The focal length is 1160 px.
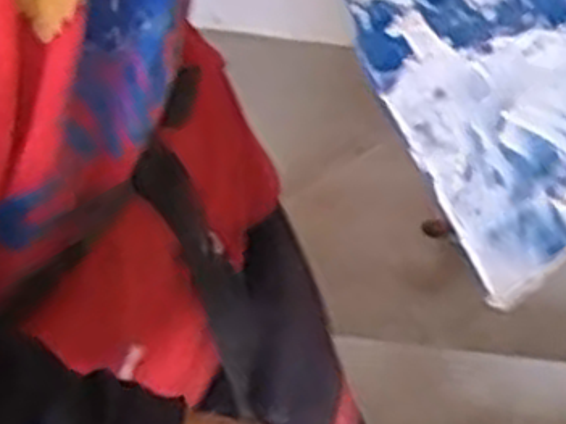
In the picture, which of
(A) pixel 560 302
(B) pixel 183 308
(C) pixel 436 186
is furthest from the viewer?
(A) pixel 560 302

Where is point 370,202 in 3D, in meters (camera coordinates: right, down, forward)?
(0.149, -0.016, 1.984)

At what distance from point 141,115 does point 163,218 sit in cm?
10.4

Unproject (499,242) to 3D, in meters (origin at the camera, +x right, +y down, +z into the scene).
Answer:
(0.088, 0.013, 0.469)

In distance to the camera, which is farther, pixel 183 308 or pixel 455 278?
pixel 455 278

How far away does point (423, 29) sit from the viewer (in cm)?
49.5

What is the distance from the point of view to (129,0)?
0.354 m

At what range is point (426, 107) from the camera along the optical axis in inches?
18.94

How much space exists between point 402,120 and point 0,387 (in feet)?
0.710

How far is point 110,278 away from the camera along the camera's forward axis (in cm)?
47.6

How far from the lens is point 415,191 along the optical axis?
2.018m

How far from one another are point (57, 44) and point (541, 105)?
258mm

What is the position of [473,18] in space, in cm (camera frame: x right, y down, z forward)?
(8.5, -8.6, 51.0)

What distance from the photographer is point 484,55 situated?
0.505 meters

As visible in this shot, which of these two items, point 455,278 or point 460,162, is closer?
point 460,162

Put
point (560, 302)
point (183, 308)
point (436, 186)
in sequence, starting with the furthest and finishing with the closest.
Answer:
point (560, 302), point (183, 308), point (436, 186)

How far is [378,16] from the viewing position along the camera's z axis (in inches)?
19.36

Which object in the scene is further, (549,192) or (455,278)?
(455,278)

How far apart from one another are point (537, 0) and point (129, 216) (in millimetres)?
211

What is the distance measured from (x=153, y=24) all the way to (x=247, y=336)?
10.24 inches

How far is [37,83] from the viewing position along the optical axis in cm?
31.8

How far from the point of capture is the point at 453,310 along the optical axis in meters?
1.894

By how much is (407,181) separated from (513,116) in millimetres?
1510
